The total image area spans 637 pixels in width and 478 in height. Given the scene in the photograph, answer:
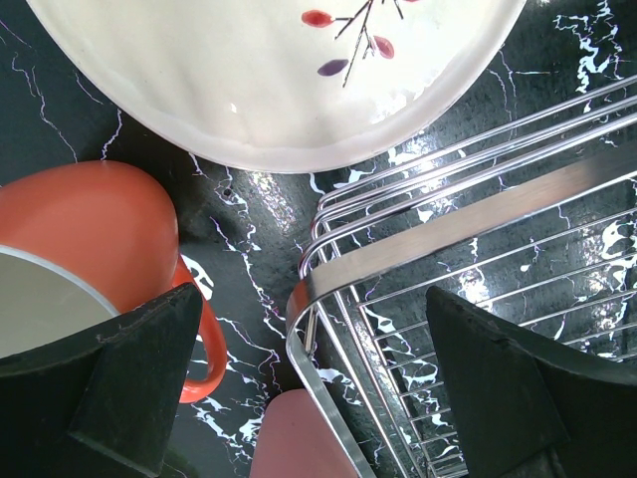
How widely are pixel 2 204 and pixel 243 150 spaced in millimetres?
96

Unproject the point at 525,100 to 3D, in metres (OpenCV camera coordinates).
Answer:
(0.105, -0.073, 0.196)

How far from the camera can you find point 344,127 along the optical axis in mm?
188

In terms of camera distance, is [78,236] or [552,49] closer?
[78,236]

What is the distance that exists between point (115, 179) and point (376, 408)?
256mm

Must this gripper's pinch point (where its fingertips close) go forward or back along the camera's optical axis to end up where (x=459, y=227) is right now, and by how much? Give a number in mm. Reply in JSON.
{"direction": "back", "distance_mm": 35}

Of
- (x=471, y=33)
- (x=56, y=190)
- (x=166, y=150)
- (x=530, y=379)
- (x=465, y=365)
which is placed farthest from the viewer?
(x=166, y=150)

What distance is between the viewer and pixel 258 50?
17.0 centimetres

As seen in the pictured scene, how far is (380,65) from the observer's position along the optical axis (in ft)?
0.577

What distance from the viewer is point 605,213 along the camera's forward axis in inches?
9.23

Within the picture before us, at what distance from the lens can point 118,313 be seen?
0.385 feet

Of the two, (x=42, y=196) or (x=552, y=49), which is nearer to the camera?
(x=42, y=196)

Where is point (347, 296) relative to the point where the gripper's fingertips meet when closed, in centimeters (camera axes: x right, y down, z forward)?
(2.0, 1.5, 10.2)

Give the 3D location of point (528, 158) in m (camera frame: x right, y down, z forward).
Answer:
(0.112, -0.045, 0.208)

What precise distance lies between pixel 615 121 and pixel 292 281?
197 millimetres

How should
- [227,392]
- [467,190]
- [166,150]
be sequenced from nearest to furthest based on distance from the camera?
[166,150]
[467,190]
[227,392]

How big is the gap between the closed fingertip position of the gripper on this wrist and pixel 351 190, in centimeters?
8.3

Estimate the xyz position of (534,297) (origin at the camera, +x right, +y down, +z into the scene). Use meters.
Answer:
(0.147, 0.037, 0.264)

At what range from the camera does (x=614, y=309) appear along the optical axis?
0.276 m

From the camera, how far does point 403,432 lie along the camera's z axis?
0.331m

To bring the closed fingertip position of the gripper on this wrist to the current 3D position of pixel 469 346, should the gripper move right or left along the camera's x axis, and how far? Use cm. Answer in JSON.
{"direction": "right", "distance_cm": 4.4}

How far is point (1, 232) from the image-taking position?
10.8 centimetres

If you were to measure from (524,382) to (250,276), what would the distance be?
7.05 inches

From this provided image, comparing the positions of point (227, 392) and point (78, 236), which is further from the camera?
point (227, 392)

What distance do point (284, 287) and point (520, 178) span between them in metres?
0.152

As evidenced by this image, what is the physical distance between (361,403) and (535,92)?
246mm

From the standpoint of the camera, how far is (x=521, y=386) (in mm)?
82
